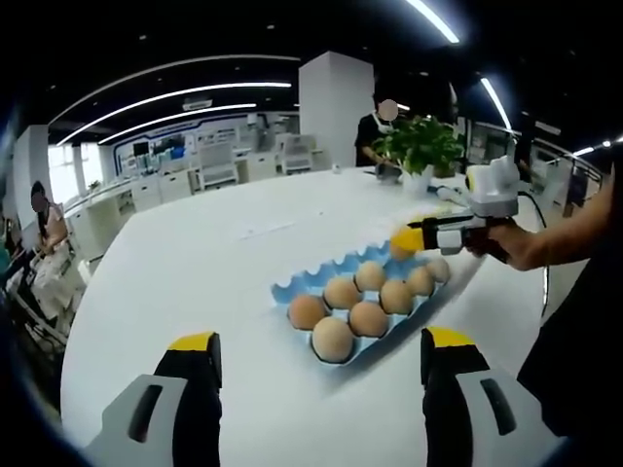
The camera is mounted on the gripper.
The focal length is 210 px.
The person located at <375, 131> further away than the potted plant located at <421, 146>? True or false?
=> True.
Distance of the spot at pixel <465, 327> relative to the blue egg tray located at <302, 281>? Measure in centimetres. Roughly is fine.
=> Estimated: 24 centimetres.
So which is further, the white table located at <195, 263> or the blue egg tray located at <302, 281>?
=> The white table.
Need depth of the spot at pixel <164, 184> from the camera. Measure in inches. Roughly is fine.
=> It's about 73 inches away.
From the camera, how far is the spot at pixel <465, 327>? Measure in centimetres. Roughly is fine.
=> It's roughly 21 centimetres from the lens.
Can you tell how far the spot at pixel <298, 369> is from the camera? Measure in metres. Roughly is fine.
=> Maybe 0.19 metres.
